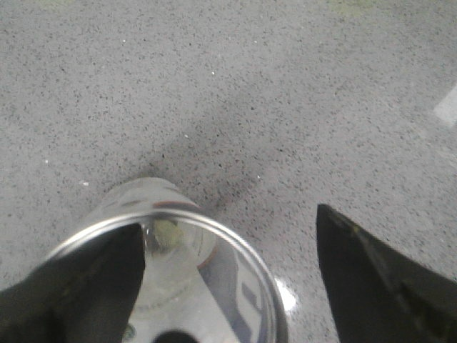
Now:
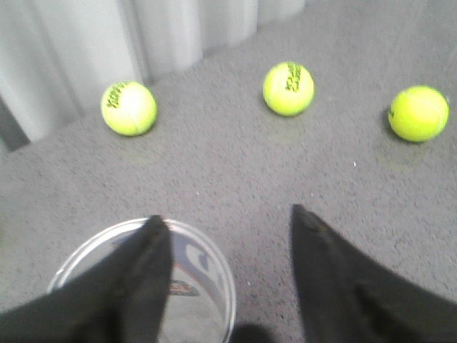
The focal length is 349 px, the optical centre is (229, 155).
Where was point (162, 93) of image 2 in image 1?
out of view
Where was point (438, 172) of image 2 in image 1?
[392, 15]
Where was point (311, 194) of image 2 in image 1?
[256, 42]
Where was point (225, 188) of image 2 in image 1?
[157, 35]
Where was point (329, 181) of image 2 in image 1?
[277, 26]
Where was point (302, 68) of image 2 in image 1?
out of view
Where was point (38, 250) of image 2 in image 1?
out of view
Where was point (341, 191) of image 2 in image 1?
[289, 37]
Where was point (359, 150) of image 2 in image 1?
out of view
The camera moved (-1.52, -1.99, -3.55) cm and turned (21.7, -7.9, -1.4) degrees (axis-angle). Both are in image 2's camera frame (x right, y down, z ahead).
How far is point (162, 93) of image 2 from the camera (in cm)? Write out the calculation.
Same point in image 1: out of view, so can't triangulate
Depth by eye ≈ 53.0 cm
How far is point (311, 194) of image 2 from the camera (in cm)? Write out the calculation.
Same point in image 1: (256, 42)
Lens distortion: small
With the camera's turn undone = (256, 42) rotated by (-21.7, 7.9, 1.4) degrees = (304, 179)
Parallax in y = 179 - 194 = -15 px
Pixels from centre = 179 - 155 = 24 px
Depth = (focal length · move down - pixels from centre · move ahead) / parallax = (349 · (-1.99) - 24 · (-3.55)) / (-15) = (-694.51 - (-85.2)) / (-15) = -609.31 / (-15) = 40.6 cm
